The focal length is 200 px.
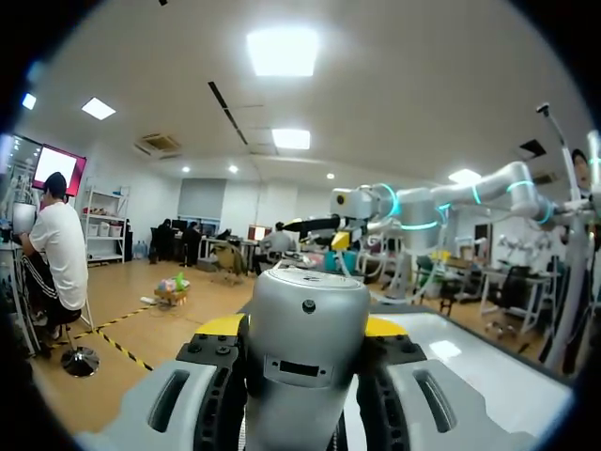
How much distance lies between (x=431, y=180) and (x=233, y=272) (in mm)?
4737

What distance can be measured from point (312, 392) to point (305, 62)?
2.102 m

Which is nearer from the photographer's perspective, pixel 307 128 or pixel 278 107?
pixel 278 107

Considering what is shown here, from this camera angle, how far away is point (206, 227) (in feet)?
15.483

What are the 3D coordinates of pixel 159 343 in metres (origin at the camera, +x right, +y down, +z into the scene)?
(-1.211, 0.918, 1.120)

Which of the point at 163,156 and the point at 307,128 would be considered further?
the point at 163,156

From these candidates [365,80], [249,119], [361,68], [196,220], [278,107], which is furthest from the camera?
[196,220]

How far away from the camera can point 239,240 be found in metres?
4.618

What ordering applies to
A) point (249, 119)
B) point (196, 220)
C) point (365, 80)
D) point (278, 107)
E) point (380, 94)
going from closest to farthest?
point (365, 80), point (380, 94), point (278, 107), point (249, 119), point (196, 220)

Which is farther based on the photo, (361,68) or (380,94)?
(380,94)

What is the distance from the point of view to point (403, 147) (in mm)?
2765

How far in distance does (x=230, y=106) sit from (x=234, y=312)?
2686mm

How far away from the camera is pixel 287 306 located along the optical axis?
0.223ft

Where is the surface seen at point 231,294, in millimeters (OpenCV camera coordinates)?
(-1162, 975, 2876)

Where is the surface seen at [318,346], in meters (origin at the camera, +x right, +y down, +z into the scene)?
(0.005, 0.042, 0.065)

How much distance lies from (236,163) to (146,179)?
2.455m

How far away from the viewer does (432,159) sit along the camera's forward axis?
9.461 feet

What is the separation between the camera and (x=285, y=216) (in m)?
4.781

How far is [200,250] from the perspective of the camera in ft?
15.217

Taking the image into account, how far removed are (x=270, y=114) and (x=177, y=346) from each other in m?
2.913

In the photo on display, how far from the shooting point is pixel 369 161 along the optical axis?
3580 millimetres

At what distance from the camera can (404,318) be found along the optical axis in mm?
523

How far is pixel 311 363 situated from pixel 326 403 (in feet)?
0.081
